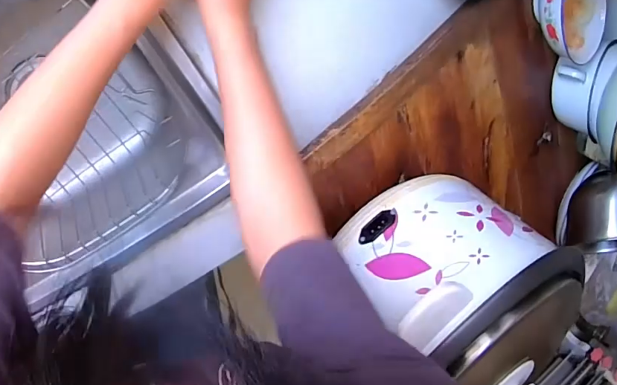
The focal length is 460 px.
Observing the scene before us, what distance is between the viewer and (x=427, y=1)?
0.508 meters

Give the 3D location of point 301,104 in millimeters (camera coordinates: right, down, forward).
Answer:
(-7, -95, 496)

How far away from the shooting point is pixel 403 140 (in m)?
0.510

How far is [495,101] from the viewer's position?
0.565m

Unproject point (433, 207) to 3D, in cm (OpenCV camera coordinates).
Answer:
(12.7, 2.0, 45.1)

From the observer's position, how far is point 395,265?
1.372 ft

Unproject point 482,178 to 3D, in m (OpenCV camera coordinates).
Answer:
(0.244, -0.007, 0.608)

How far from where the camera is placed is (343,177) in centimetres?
49.4

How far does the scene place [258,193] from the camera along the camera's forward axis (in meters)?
0.362

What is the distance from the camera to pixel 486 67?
0.528 metres

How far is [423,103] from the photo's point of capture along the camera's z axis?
50.1cm

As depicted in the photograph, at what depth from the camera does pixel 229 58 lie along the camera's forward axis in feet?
1.186
